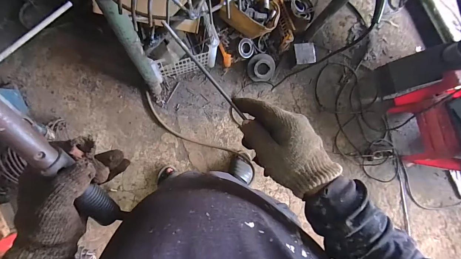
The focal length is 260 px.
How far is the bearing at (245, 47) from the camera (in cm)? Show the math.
Opposite edges: (245, 37), (245, 58)
Real size ≈ 10.0 cm
Apparent size = 58 - 37 = 21 px
Distance from the camera = focal length · real size / apparent size = 260 · 10.0 / 21 = 123.8 cm
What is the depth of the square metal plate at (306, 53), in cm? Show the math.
Opposite edges: (303, 42), (306, 64)
Real size ≈ 10.3 cm
Apparent size = √((306 - 303)² + (64 - 42)²) = 22 px
Distance from the camera = focal length · real size / apparent size = 260 · 10.3 / 22 = 121.7 cm
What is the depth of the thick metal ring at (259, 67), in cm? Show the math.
Opposite edges: (246, 67), (275, 67)
Real size ≈ 14.0 cm
Apparent size = 275 - 246 = 29 px
Distance from the camera = focal length · real size / apparent size = 260 · 14.0 / 29 = 125.5 cm
